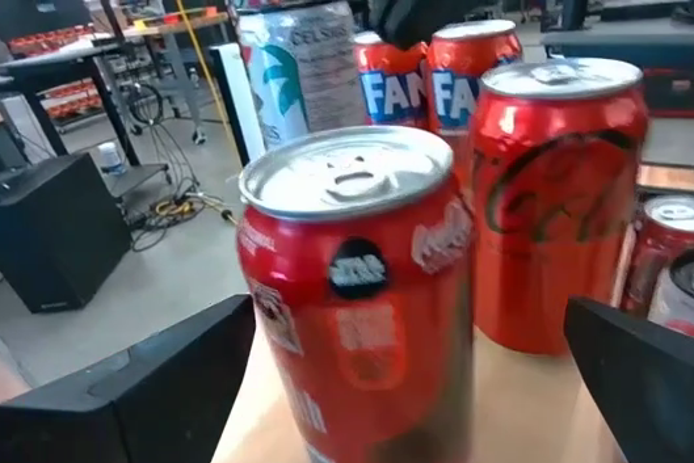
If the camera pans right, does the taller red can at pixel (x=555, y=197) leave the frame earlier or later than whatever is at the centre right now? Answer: later
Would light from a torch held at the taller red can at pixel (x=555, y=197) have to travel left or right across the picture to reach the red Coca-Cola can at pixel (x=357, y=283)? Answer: left
